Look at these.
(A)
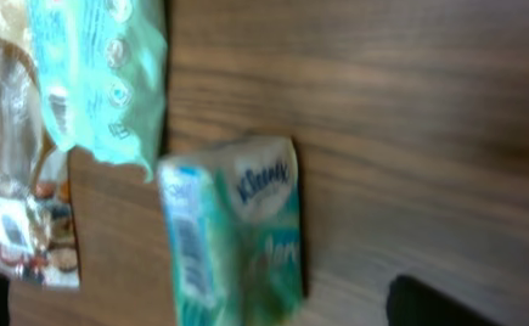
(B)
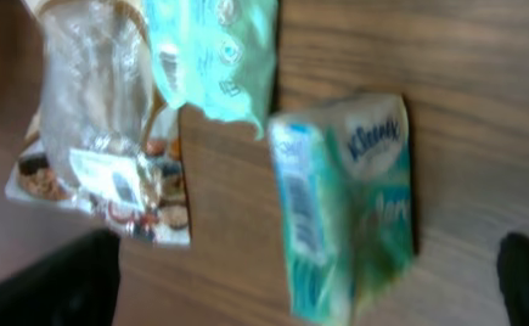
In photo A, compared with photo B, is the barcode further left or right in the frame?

left

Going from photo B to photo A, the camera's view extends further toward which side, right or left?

right

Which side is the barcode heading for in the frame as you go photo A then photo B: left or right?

right

